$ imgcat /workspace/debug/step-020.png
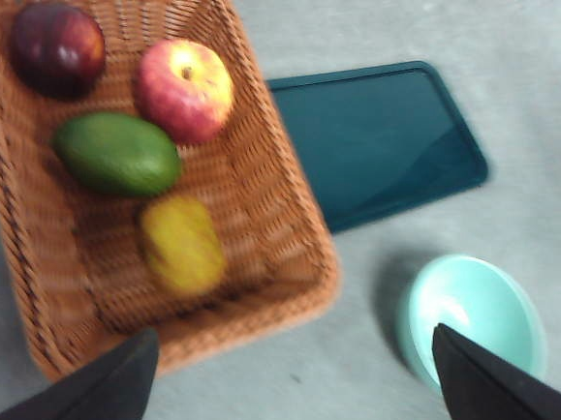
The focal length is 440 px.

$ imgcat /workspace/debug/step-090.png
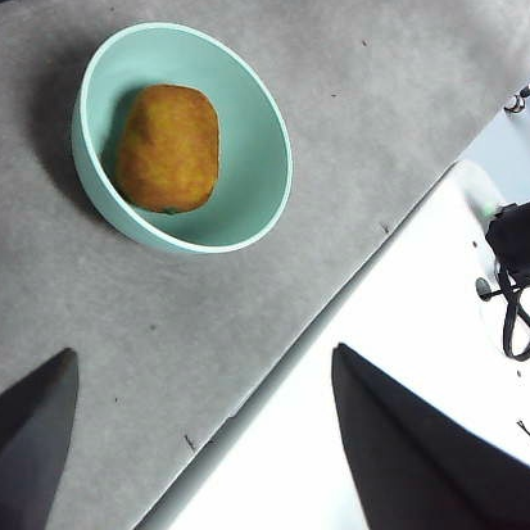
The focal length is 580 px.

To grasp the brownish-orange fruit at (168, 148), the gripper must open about 5 centimeters.
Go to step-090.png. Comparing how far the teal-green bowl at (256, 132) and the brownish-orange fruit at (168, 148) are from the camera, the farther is the teal-green bowl.
